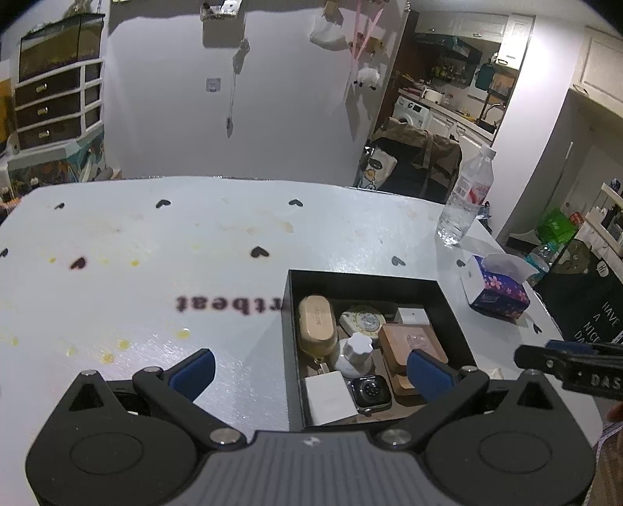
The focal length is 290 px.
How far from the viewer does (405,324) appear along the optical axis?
1.151 ft

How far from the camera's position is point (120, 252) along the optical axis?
0.377 meters

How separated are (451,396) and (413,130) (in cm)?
125.2

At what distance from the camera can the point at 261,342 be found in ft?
1.080

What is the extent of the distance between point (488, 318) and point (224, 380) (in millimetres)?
431

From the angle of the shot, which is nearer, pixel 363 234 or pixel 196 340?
pixel 196 340

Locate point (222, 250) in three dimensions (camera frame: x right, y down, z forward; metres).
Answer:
(-0.134, -0.051, 0.426)

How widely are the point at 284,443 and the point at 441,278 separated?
493 millimetres

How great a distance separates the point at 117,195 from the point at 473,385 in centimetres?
63.8

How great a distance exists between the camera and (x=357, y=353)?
29.9 cm

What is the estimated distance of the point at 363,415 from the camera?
0.287m

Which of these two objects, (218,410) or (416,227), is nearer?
(218,410)

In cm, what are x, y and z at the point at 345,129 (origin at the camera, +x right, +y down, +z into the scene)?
(14.5, -65.5, 110.2)

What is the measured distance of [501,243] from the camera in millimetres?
1641

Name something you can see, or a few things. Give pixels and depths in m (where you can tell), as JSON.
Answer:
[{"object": "black open box", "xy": [290, 311], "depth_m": 0.287}, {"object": "tan oval case", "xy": [316, 325], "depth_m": 0.311}, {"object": "table", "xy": [194, 253], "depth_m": 0.409}, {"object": "brown wooden box", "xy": [412, 343]}, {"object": "white jar", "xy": [355, 352], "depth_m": 0.300}, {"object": "round compact", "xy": [364, 319], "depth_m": 0.358}]

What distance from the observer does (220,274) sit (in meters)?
0.391

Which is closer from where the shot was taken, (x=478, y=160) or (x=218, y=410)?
(x=218, y=410)

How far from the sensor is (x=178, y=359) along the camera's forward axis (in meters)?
0.289
